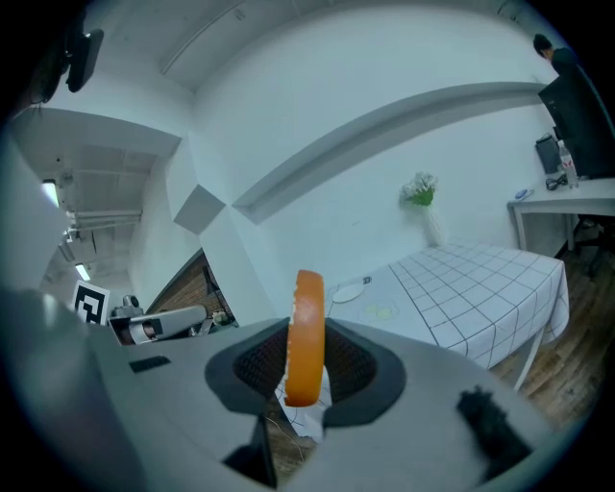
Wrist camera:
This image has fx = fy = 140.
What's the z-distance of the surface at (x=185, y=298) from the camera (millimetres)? Approx. 1450 millimetres
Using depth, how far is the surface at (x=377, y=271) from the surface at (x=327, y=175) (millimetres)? Approx. 590 millimetres
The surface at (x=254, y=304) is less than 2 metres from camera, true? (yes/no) Yes
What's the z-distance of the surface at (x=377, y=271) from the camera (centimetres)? Approx. 72.4 centimetres
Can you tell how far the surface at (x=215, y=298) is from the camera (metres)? Approx. 1.238 metres
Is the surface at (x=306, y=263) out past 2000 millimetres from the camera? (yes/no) No
